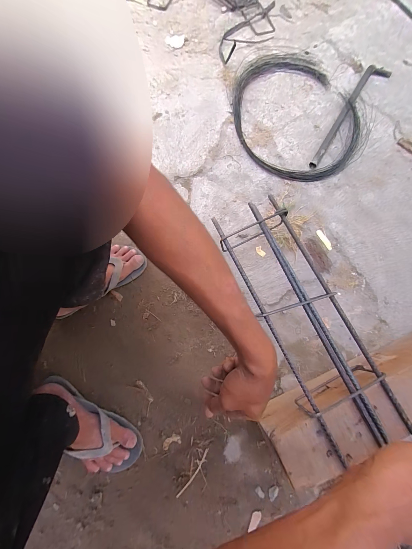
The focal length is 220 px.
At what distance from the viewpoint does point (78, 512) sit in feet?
1.532

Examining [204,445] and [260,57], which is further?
[260,57]

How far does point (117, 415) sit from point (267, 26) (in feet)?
4.256

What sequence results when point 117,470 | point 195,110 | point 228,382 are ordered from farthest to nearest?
point 195,110 → point 117,470 → point 228,382

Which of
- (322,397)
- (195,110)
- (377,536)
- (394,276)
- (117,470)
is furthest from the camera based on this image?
(195,110)

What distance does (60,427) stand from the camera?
15.78 inches

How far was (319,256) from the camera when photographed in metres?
0.572

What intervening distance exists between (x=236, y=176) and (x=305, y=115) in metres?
0.310

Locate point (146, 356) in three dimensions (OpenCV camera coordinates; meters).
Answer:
(-0.145, 0.201, 0.536)

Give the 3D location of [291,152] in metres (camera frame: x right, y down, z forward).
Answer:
(0.257, -0.367, 0.654)

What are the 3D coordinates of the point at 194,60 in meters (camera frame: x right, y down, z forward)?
(-0.038, -0.710, 0.725)

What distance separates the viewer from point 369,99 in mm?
695

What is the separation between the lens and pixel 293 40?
2.471 feet

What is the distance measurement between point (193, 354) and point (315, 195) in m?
0.547

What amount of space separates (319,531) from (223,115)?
2.759ft

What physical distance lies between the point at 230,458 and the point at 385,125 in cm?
102.0

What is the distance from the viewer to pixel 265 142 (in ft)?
2.155

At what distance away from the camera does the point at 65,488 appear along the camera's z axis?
477 mm

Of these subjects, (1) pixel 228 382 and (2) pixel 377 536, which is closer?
(2) pixel 377 536

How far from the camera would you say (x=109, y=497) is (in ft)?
1.552

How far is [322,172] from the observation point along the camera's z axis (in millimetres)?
627

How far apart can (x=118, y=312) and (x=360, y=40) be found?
1.191 meters

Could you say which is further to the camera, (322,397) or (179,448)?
(179,448)
